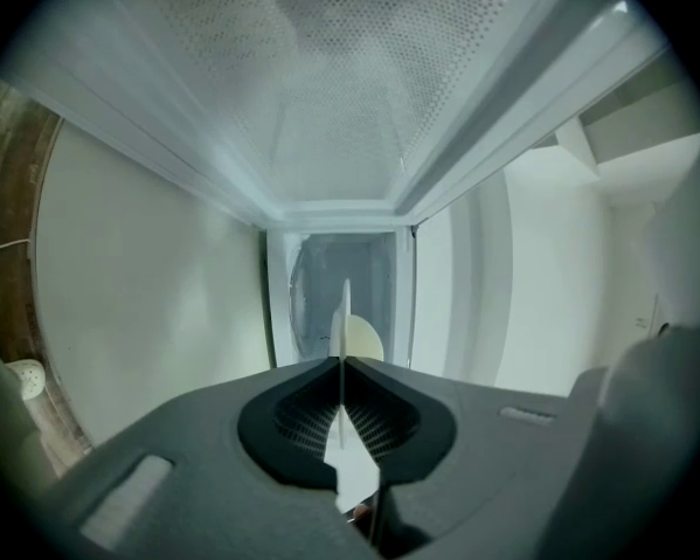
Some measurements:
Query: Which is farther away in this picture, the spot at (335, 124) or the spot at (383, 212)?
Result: the spot at (383, 212)
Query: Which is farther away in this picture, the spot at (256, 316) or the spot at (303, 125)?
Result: the spot at (256, 316)
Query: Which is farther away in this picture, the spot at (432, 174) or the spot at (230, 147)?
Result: the spot at (432, 174)
